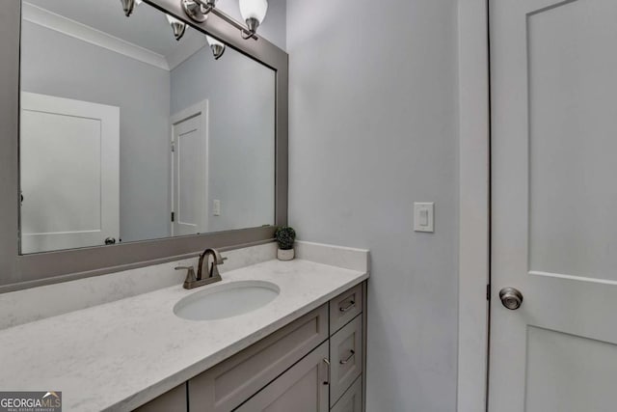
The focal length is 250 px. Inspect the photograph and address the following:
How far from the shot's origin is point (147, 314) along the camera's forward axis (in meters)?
0.77

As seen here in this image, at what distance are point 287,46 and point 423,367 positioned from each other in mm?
1782

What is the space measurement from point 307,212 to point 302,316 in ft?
2.16

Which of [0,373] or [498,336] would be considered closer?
[0,373]

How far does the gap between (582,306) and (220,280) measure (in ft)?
4.06

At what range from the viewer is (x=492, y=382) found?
0.88 m

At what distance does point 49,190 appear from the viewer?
79cm

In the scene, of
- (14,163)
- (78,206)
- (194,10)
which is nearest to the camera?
(14,163)

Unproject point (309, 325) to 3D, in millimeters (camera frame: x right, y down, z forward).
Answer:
(5, 417, 878)

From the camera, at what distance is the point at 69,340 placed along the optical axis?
624 mm

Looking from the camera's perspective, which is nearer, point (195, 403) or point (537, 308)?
point (195, 403)

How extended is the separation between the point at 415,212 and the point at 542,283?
1.46 ft

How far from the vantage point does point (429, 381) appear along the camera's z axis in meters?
1.02

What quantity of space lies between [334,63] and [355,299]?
1.16m

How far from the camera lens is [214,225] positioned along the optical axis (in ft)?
4.01

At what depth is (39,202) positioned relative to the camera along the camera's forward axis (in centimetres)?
77

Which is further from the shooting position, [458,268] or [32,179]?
[458,268]

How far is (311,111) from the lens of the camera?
4.53ft

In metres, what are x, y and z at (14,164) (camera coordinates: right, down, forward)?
(-0.83, -0.12, 0.71)

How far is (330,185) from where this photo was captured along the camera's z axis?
1.30 meters

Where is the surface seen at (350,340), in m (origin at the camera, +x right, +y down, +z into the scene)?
(0.18, 0.58, 1.09)

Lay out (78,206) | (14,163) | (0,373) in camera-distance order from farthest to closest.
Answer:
1. (78,206)
2. (14,163)
3. (0,373)

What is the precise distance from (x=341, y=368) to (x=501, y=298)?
648 mm
